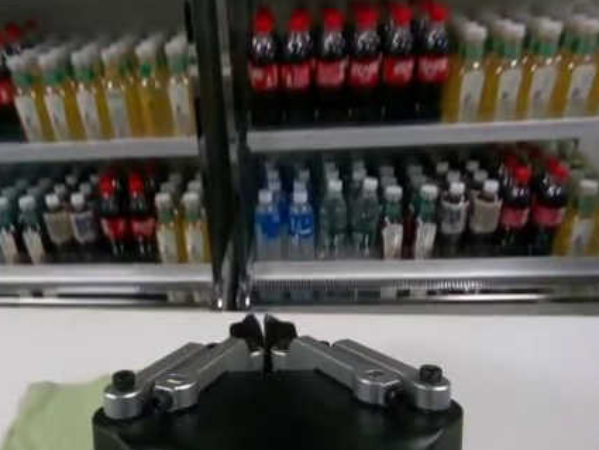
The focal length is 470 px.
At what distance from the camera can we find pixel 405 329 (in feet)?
1.241

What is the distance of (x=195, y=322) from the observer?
0.381 meters

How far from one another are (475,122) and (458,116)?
41mm

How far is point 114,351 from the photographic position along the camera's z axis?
351mm

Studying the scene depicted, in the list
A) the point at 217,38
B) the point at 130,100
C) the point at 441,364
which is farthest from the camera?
the point at 130,100

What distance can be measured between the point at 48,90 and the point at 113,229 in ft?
1.159

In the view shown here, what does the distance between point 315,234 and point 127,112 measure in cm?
52.9

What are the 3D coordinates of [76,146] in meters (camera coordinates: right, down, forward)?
(-0.511, -0.181, 1.024)

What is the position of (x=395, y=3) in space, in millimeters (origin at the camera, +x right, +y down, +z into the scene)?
(210, -492, 1067)

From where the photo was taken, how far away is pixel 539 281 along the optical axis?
1128 mm

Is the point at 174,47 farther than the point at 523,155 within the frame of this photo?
No

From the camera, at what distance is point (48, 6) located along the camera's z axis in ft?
3.899

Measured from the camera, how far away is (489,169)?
118.6 centimetres

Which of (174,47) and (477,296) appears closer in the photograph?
(174,47)

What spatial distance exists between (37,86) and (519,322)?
3.508 feet

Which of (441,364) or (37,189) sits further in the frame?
(37,189)

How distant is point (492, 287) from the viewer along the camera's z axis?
44.81 inches

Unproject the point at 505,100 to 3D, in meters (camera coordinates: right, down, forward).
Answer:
(0.429, -0.261, 1.032)

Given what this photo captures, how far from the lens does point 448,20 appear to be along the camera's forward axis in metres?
1.050

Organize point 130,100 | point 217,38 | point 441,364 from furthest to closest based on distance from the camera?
point 130,100
point 217,38
point 441,364

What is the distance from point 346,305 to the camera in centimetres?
116.4

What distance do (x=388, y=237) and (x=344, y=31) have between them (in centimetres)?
47.3

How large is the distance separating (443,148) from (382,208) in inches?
11.67
